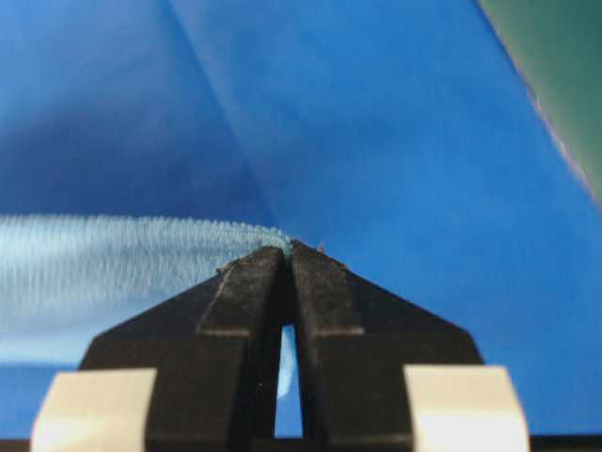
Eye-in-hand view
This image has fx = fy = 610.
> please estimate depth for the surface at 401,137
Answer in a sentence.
It's about 0.338 metres away.
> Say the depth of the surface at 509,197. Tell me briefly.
0.333 metres.
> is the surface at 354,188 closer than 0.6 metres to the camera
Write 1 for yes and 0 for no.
1
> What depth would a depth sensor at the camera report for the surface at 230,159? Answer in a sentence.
I'd estimate 0.326 metres.
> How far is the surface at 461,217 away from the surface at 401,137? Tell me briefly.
Best guess: 0.055 metres.
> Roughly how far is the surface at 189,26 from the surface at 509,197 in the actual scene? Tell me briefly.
Best guess: 0.203 metres.
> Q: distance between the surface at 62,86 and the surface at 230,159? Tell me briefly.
Straight line: 0.101 metres.
